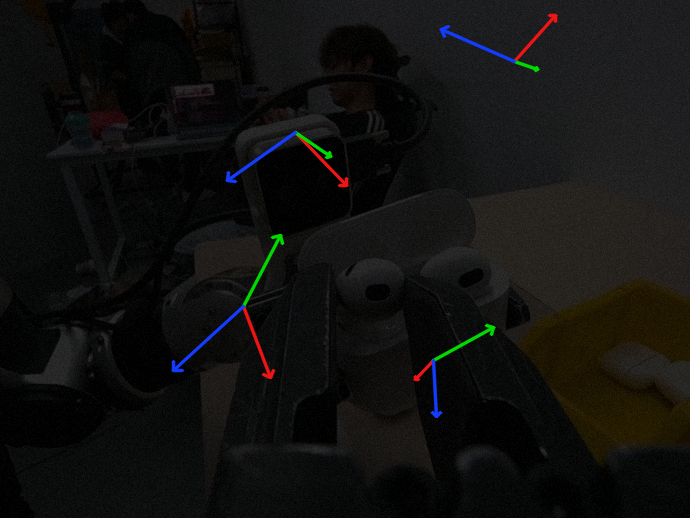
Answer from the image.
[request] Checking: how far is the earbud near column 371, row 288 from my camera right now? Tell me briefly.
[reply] Its depth is about 0.099 meters.
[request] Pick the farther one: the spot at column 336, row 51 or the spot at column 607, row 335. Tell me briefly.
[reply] I'd go with the spot at column 336, row 51.
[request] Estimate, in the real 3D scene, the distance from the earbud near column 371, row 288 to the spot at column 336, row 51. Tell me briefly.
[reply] approx 1.320 meters
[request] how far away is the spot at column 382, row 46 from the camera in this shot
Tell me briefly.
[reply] Approximately 1.269 meters.
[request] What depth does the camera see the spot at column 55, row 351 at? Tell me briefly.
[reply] Its depth is about 0.272 meters.
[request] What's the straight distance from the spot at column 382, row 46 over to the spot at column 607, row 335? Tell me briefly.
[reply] Looks like 1.145 meters.
